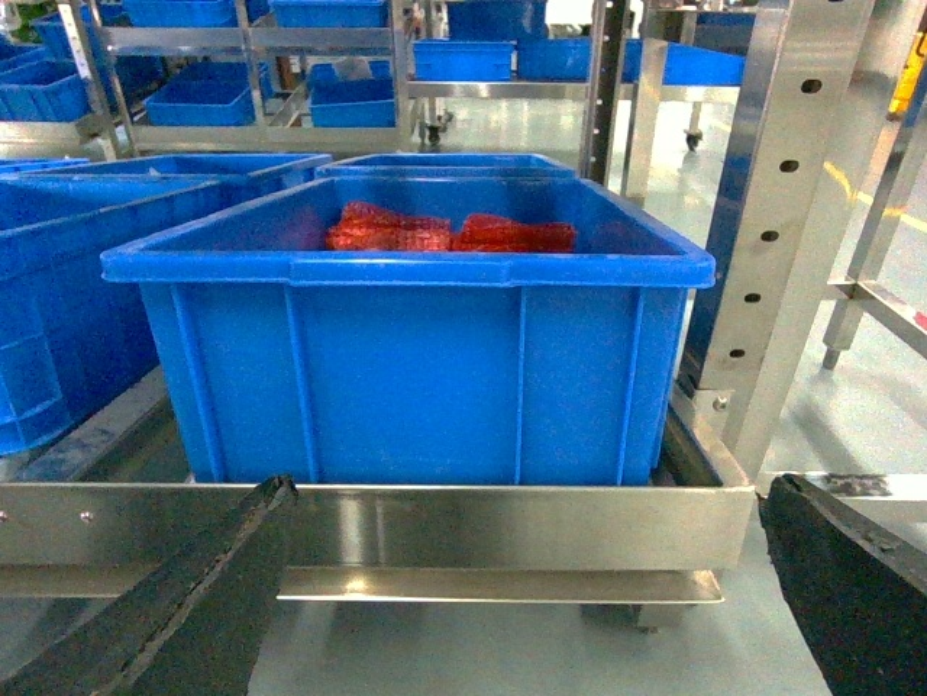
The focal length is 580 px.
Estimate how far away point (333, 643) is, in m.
0.652
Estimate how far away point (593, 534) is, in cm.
38.0
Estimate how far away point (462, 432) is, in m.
0.369
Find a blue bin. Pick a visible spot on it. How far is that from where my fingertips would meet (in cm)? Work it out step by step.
Where the fingertips would meet: at (524, 491), depth ≈ 10.1 cm
Blue bin: at (320, 366), depth ≈ 35.1 cm
Ahead = object depth - fingertip depth = 35.1 - 10.1 = 25.0 cm
Right of the fingertips ≈ -10.0 cm
Down from the fingertips ≈ -1.9 cm
Total distance = sqrt(ahead^2 + right^2 + down^2) = sqrt(25.0^2 + (-10.0)^2 + (-1.9)^2) = 27.0 cm
